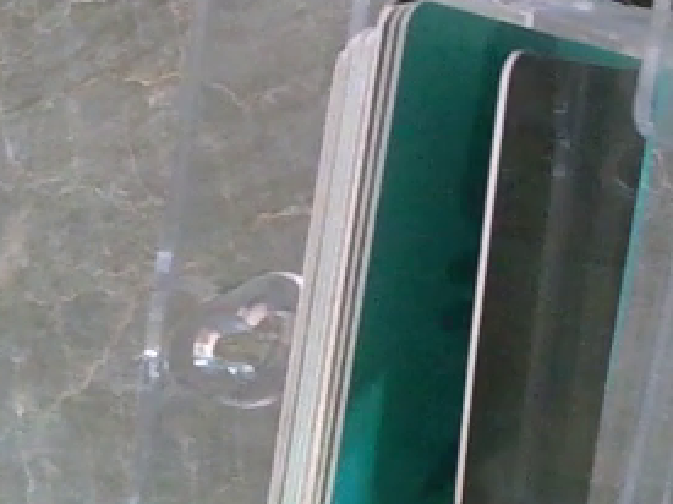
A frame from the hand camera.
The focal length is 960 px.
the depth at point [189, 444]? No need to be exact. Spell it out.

twenty-six centimetres

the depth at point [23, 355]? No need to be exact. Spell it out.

twenty-nine centimetres

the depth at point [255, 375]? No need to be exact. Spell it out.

twenty-four centimetres

